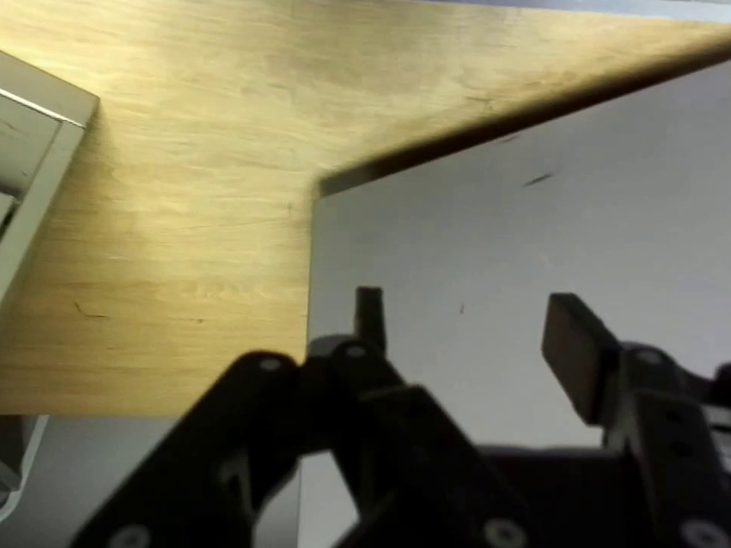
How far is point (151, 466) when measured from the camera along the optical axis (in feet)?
0.284

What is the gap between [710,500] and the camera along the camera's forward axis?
0.075m

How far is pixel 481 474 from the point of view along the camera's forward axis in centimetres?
7.9

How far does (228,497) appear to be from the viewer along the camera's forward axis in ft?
0.280

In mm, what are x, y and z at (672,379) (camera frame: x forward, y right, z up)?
(118, 64, -22)

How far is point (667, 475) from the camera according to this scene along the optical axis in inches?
3.18

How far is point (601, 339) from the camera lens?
136 mm

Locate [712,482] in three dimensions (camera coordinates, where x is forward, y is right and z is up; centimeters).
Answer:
(8.0, 4.9, -2.9)

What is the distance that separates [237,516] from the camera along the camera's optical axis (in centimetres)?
8.1

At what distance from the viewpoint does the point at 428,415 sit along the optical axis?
0.313 ft

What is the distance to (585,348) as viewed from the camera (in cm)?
13.9

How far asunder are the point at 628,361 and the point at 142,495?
10.1 cm

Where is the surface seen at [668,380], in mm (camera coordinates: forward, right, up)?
(117, 63, -22)
